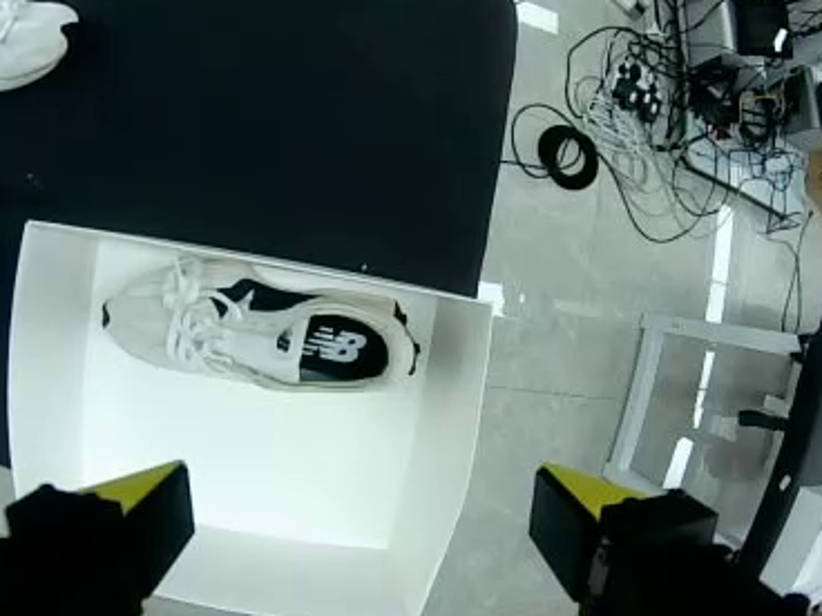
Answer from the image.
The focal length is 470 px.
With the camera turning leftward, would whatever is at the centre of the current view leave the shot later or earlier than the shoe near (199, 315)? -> earlier
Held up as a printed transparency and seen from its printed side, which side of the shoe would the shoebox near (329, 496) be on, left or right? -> right
